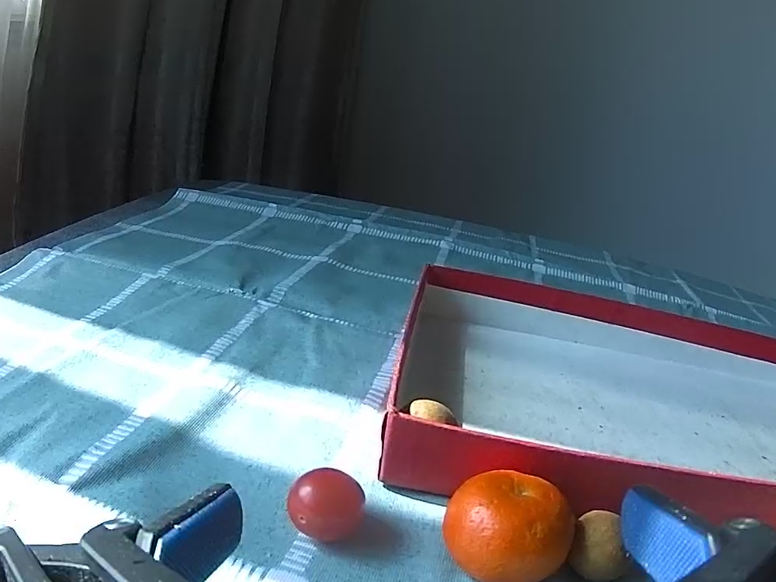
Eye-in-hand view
Would a robot be mistaken if it reported that the red tomato at 324,501 appears right of the tan fruit at 596,554 in the camera image?
Yes.

Is the tan fruit at 596,554's center x pixel coordinate less than the red tomato at 324,501's?
No.

If the orange at 510,526 were pushed directly toward the centre of the photo, which way would it move in the image, right or left?
Left.

Reading the photo right to left like a line of Arabic text, do you come to the red box at 596,396 after or before the photo's centre?
Before.

